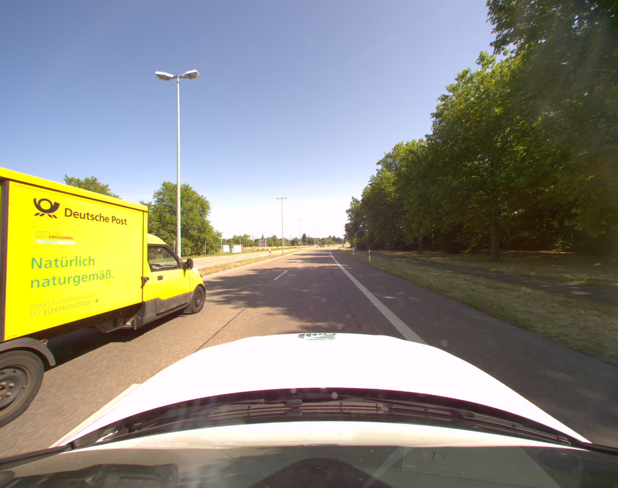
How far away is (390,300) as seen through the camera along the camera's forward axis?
6394 mm

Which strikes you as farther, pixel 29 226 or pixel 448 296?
pixel 448 296

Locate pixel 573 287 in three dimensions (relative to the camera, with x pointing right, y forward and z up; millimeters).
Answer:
(9027, 7908, -1479)

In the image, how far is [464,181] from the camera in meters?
17.3

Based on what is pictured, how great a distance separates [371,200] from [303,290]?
2844 centimetres

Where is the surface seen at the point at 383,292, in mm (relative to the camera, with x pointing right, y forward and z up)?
(2397, 7526, -1521)

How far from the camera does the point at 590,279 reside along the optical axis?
918 centimetres

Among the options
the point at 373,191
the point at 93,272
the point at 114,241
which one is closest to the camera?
the point at 93,272

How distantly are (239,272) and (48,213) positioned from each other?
11869 mm

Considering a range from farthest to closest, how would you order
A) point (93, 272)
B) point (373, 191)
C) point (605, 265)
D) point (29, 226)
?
point (373, 191) > point (605, 265) > point (93, 272) > point (29, 226)

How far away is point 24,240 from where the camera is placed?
2287 millimetres

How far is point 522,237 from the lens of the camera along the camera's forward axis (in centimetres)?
3546

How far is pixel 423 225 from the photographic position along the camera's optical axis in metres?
21.6

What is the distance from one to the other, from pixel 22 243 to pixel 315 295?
5952 mm

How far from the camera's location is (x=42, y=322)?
2.41 metres

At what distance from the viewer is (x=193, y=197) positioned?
53164 mm

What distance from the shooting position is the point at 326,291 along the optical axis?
7.79 metres

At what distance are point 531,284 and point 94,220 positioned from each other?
12.6m

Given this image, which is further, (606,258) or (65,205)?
(606,258)

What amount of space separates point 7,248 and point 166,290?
2.42 meters

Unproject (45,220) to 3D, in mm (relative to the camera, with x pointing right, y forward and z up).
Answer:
(-2648, 2459, 235)

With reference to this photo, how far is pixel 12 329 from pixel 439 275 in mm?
12452
